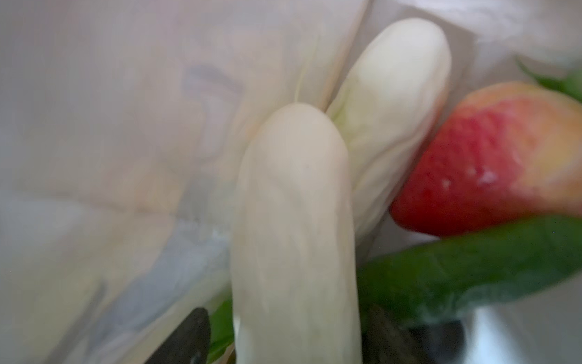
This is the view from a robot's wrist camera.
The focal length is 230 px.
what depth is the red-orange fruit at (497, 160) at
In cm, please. Roughly 7.7 centimetres.
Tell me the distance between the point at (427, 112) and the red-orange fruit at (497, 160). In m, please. roughly 0.029 metres
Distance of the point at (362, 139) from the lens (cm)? Around 10.4 centimetres.
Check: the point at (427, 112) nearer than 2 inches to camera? No.
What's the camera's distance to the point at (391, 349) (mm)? Around 70 millimetres.
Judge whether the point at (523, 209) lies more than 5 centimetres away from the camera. Yes.
